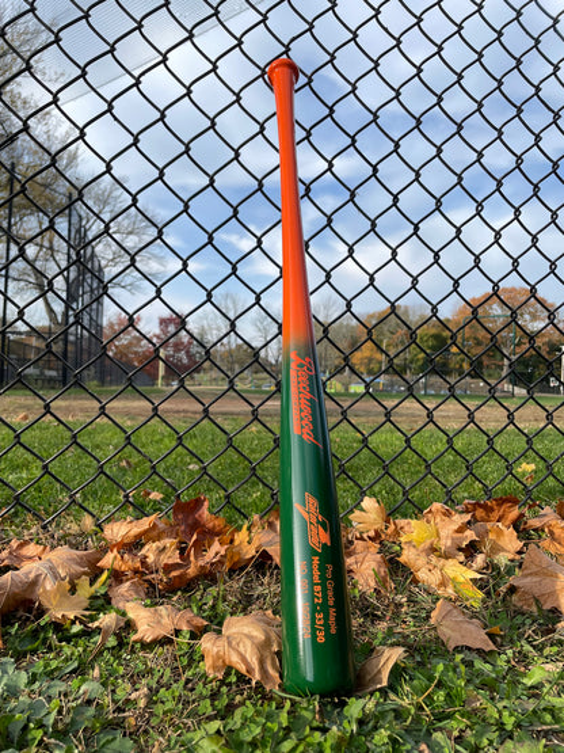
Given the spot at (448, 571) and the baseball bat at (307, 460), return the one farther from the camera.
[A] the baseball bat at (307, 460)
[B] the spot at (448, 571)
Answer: B
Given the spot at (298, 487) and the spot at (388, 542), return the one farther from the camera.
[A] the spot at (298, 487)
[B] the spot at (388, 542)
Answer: B
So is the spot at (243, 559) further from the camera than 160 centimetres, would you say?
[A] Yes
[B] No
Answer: B
